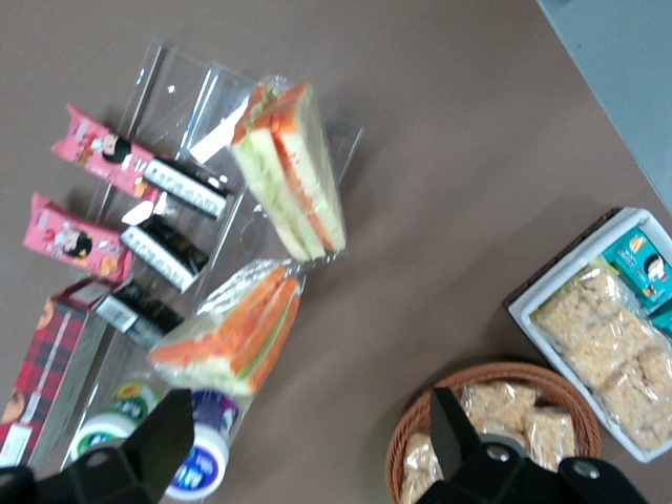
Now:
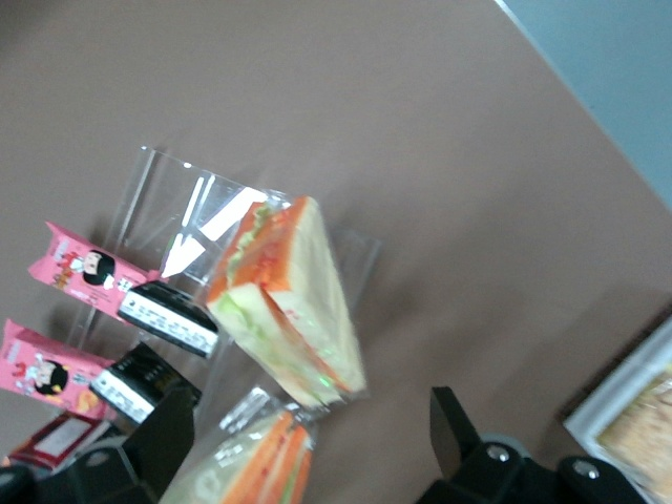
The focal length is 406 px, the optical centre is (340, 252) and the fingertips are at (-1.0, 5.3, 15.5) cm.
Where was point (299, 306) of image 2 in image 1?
[300, 150]
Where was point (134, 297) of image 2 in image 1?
[156, 166]
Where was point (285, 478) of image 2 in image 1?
[280, 307]
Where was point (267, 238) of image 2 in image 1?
[273, 108]
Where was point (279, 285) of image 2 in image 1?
[287, 129]
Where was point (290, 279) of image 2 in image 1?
[295, 125]
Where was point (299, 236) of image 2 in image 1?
[300, 105]
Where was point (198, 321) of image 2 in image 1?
[210, 189]
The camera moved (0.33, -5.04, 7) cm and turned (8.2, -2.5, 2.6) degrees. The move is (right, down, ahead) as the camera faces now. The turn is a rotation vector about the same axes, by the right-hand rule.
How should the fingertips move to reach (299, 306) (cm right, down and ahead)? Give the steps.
In image 1: (300, 150)
Lens distortion: small
Corrected for the turn = (300, 150) rotated by (-8.2, 2.5, -2.6) degrees = (315, 212)
Shift in y = 212 - 306 = -94 px
Pixels from centre = 212 - 252 = -40 px
Depth = (focal length × move down - pixels from centre × move ahead) / shift = (406 × (-5.04) - (-40) × 7) / (-94) = (-2046.24 - (-280)) / (-94) = -1766.24 / (-94) = 18.8 cm
Right of the camera = (x - centre x) × depth / focal length = (299 - 340) × 18.8 / 406 = -1.9 cm
Down from the camera = (y - centre y) × depth / focal length = (306 - 252) × 18.8 / 406 = 2.5 cm
From the fingertips = (right, down, depth) - fingertips = (-1.9, 2.5, 18.8) - (-1.0, 5.3, 15.5) = (-0.9, -2.8, 3.3) cm
Between the fingers? no
